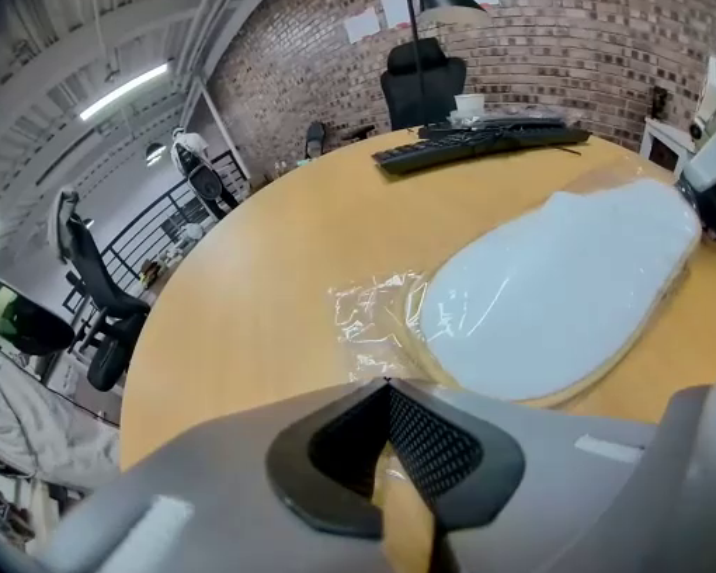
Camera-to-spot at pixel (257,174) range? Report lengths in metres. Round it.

3.7m.

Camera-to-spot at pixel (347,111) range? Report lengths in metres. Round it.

1.7m.

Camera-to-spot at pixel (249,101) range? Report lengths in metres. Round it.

2.3m.

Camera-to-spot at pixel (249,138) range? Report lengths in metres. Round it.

3.0m.

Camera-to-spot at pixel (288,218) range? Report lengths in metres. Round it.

0.3m.

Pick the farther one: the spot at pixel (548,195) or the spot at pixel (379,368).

The spot at pixel (548,195).

